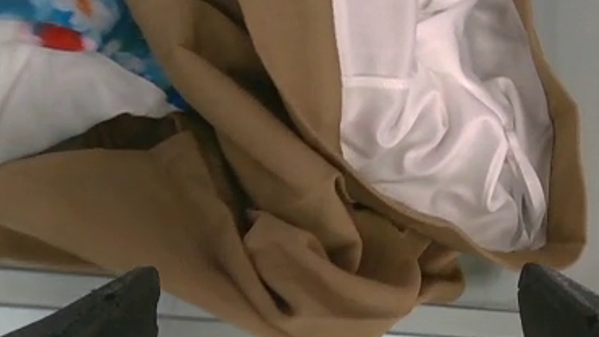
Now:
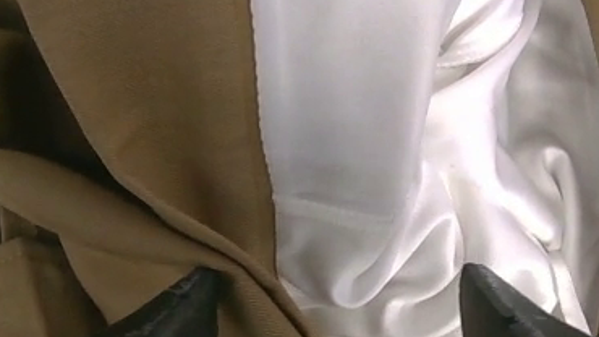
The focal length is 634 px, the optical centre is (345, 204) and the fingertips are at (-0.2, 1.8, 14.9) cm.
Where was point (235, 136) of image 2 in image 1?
[323, 34]
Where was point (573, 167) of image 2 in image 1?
[517, 89]
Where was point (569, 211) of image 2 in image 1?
[517, 114]
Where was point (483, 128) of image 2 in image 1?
[451, 47]
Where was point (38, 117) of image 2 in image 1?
[209, 46]
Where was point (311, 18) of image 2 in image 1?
out of view
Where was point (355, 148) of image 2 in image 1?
[382, 43]
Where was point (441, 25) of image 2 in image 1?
out of view
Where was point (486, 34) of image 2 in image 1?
out of view
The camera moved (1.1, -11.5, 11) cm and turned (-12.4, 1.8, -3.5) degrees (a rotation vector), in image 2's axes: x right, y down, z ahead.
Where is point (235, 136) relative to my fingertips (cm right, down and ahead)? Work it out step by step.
Same point in image 1: (323, 34)
Lens distortion: small
Corrected for the turn = (323, 34) rotated by (12.4, -1.8, 3.5) degrees = (316, -127)
Parallax in y = -127 - 136 = -263 px
Pixels from centre = -127 - 204 = -331 px
Depth = (focal length * move down - pixels from centre * move ahead) / parallax = (634 * (-11.5) - (-331) * 11) / (-263) = (-7291 - (-3641)) / (-263) = -3650 / (-263) = 13.9 cm
Right of the camera = (x - centre x) * depth / focal length = (235 - 345) * 13.9 / 634 = -2.4 cm
Down from the camera = (y - centre y) * depth / focal length = (136 - 204) * 13.9 / 634 = -1.5 cm
Offset = (right, down, depth) - fingertips = (-2.4, -1.5, 13.9) - (-0.2, 1.8, 14.9) = (-2.2, -3.3, -1.0) cm
Between the fingers? no
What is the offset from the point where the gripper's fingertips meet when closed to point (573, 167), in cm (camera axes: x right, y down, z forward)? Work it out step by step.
Same point in image 1: (517, 89)
Lens distortion: small
Corrected for the turn = (517, 89) rotated by (12.4, -1.8, 3.5) degrees = (517, -48)
Parallax in y = -48 - 167 = -215 px
Pixels from centre = -48 - 204 = -252 px
Depth = (focal length * move down - pixels from centre * move ahead) / parallax = (634 * (-11.5) - (-252) * 11) / (-215) = (-7291 - (-2772)) / (-215) = -4519 / (-215) = 21.0 cm
Right of the camera = (x - centre x) * depth / focal length = (573 - 345) * 21.0 / 634 = 7.6 cm
Down from the camera = (y - centre y) * depth / focal length = (167 - 204) * 21.0 / 634 = -1.2 cm
Offset = (right, down, depth) - fingertips = (7.6, -1.2, 21.0) - (-0.2, 1.8, 14.9) = (7.8, -3.0, 6.1) cm
Between the fingers? no
